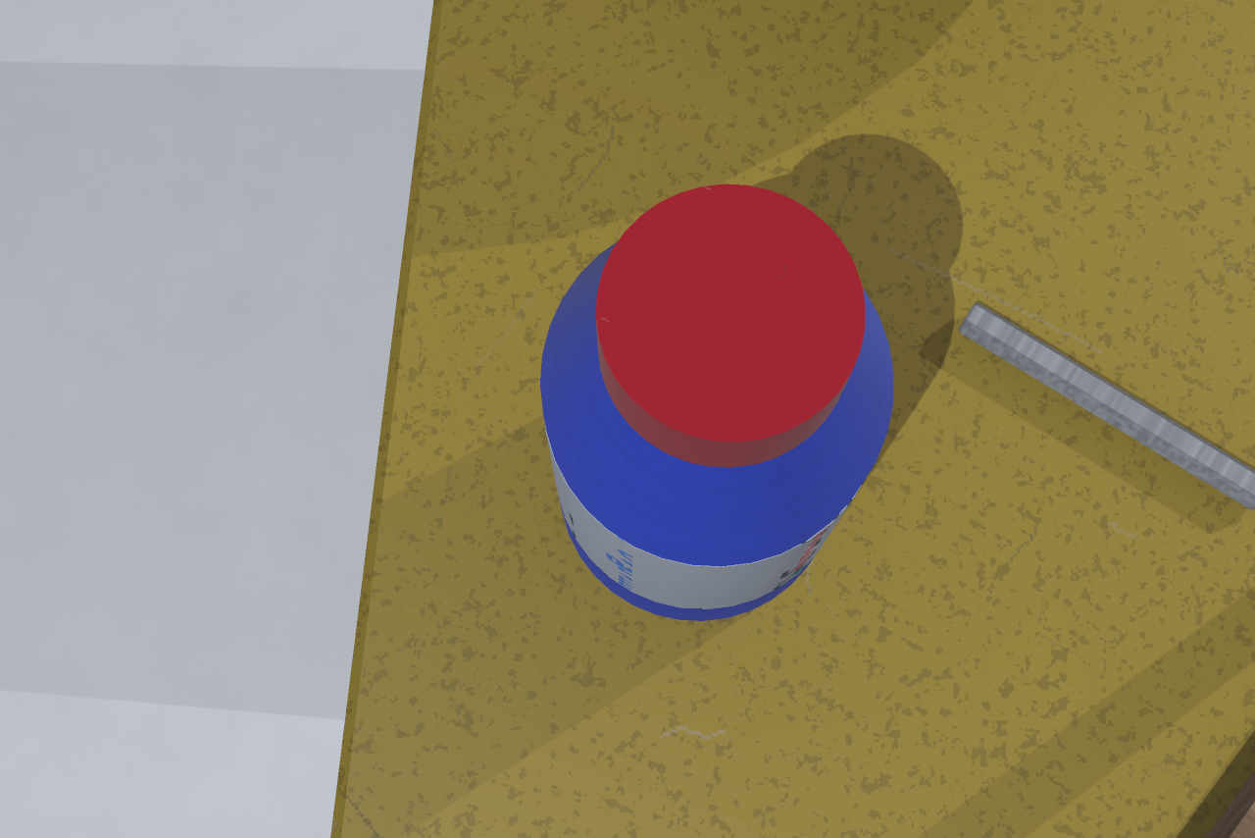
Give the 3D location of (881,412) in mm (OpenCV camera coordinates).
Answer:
(32, -1, 215)

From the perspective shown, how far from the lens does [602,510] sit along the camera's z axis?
0.214 metres

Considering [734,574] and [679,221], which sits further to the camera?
[734,574]

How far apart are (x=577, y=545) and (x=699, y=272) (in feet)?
0.291

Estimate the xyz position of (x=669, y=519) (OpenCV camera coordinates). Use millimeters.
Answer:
(5, 12, 209)

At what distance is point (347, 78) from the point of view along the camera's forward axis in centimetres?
117.7

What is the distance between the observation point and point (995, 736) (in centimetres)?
27.2

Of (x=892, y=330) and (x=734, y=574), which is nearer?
(x=734, y=574)

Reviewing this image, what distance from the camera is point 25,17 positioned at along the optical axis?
1188 millimetres

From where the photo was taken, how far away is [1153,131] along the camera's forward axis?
0.975 feet

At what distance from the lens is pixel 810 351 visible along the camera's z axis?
18.9 centimetres

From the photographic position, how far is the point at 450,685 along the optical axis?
10.80 inches

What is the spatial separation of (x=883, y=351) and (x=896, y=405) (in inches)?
2.75

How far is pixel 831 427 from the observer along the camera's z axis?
0.204m

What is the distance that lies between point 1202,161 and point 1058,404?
0.168 ft

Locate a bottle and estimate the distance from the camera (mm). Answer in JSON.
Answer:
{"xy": [713, 400], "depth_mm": 188}

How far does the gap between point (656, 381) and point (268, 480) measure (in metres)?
0.952

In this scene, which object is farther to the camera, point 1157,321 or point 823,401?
point 1157,321
